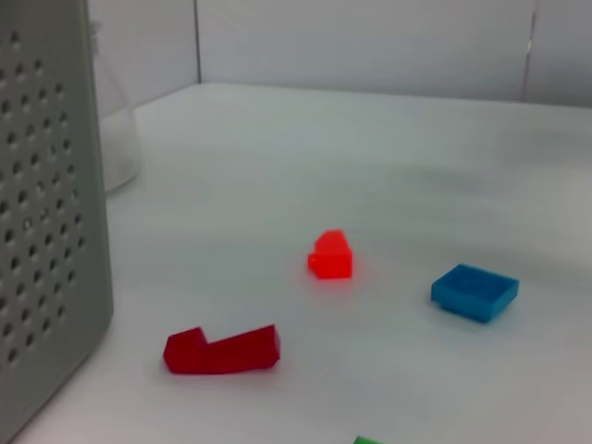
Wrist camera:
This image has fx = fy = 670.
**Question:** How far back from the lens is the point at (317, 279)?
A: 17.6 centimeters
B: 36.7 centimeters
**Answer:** B

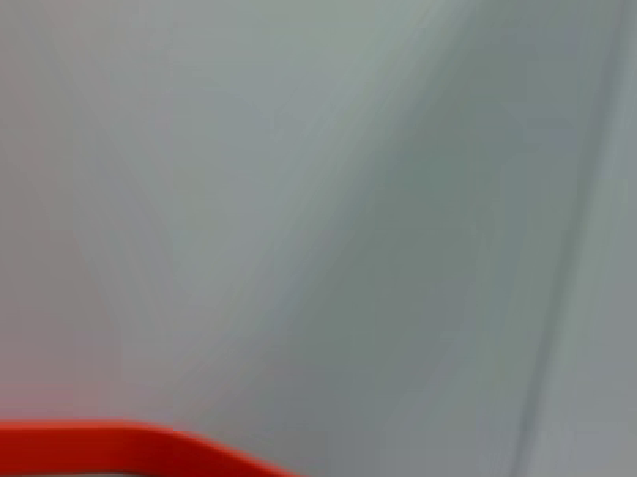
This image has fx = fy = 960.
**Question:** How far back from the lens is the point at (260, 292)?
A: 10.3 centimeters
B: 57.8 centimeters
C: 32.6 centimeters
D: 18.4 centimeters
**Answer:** B

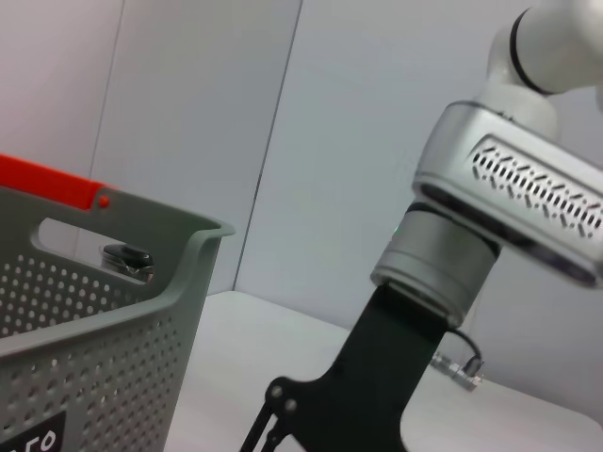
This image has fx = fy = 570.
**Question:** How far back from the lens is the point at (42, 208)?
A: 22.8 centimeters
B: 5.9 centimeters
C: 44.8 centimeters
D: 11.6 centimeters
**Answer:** C

